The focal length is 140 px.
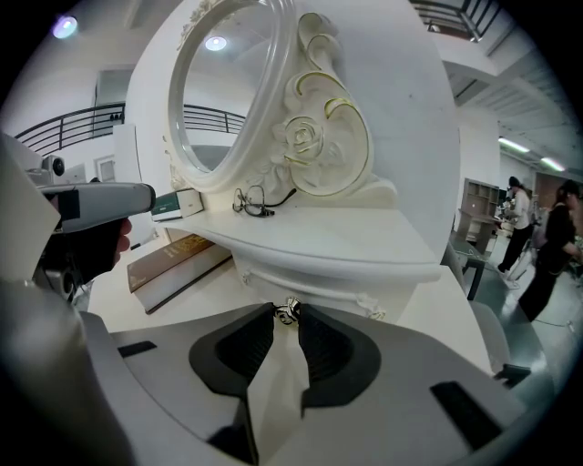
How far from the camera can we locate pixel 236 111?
37.7 centimetres

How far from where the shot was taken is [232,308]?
6.27 inches

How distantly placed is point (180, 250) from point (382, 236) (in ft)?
1.010

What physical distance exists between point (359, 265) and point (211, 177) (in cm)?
34.9

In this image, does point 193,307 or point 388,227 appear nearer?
point 388,227

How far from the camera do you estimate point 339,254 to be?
8.1 cm

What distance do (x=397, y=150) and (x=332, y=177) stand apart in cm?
10.7

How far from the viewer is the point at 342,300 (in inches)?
3.86

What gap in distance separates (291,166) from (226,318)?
0.196m

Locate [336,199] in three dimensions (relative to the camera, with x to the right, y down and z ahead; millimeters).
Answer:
(65, -49, 181)

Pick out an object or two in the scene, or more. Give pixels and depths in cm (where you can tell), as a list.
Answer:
- silver knob (289,312)
- small white drawer (314,281): 10.3 cm

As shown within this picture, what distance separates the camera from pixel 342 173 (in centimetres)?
16.4

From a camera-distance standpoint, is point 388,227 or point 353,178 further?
point 353,178

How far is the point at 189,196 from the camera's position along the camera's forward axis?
326 millimetres

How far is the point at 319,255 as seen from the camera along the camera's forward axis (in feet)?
0.270

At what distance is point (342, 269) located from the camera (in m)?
0.072

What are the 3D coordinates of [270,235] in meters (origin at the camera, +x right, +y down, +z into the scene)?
(-0.017, 0.000, 0.122)

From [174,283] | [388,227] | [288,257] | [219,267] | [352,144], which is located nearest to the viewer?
[288,257]
